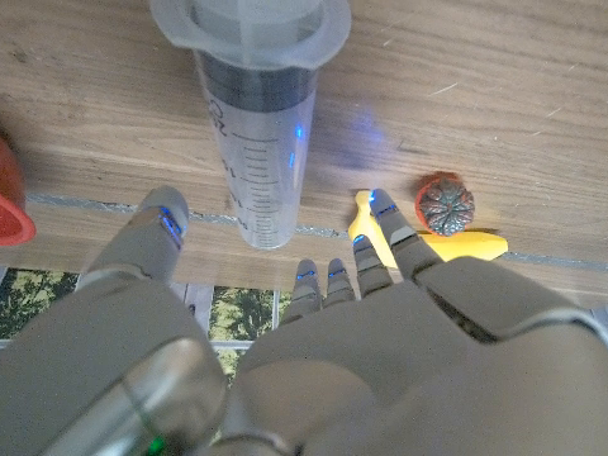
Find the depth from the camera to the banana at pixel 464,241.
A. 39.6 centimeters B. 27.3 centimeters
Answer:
B. 27.3 centimeters
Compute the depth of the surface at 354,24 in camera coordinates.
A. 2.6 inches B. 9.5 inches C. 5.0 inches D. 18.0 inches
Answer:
C. 5.0 inches
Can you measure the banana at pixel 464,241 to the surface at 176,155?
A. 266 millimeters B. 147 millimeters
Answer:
A. 266 millimeters
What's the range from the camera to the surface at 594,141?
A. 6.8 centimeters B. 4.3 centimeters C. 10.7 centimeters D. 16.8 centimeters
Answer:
D. 16.8 centimeters
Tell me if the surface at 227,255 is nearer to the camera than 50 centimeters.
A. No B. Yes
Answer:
B. Yes
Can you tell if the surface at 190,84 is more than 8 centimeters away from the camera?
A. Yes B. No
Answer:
A. Yes
